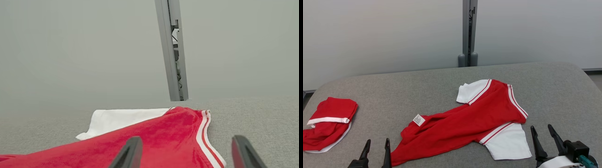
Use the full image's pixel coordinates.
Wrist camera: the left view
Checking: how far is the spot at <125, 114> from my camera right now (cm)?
37.7cm.
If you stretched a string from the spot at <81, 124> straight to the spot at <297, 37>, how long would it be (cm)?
52.2cm.
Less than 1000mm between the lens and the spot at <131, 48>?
Yes.
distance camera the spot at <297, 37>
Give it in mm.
508mm.
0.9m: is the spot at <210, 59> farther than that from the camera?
No.
